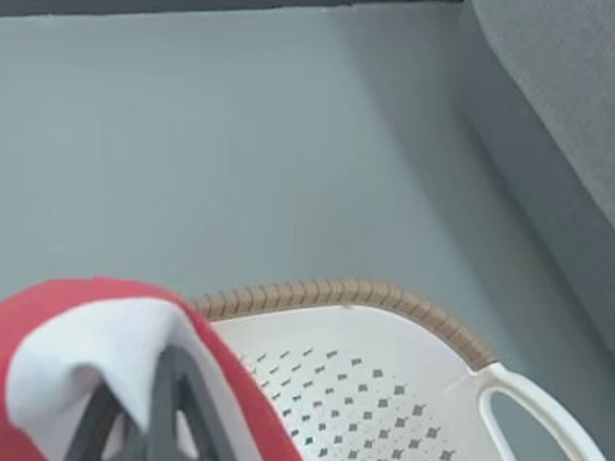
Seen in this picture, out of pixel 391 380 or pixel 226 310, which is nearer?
pixel 226 310

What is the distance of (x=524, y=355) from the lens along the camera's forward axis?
0.529 m

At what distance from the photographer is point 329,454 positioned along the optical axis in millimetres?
374

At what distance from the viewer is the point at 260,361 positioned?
332 millimetres

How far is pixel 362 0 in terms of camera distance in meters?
0.663

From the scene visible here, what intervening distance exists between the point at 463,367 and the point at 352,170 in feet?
0.863

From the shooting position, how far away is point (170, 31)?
56.1 cm

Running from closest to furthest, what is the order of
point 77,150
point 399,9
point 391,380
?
1. point 391,380
2. point 77,150
3. point 399,9

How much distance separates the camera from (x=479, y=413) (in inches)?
12.57

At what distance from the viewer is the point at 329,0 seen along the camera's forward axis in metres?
0.647

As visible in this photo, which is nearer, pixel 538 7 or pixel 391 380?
pixel 391 380

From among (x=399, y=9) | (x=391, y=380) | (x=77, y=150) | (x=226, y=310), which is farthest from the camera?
(x=399, y=9)

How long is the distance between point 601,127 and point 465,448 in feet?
0.768

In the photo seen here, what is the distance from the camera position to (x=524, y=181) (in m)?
0.533

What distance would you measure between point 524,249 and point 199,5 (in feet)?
1.035

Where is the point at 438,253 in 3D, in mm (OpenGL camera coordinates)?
(95, -19, -551)

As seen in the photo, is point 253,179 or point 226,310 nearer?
point 226,310

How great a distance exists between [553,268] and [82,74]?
381mm

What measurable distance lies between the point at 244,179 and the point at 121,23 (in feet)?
0.518

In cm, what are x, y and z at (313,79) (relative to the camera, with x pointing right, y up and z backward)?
(0.3, 11.9, -59.9)

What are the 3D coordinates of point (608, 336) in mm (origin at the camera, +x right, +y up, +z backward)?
(190, -70, -491)

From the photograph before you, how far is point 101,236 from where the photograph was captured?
0.437 meters
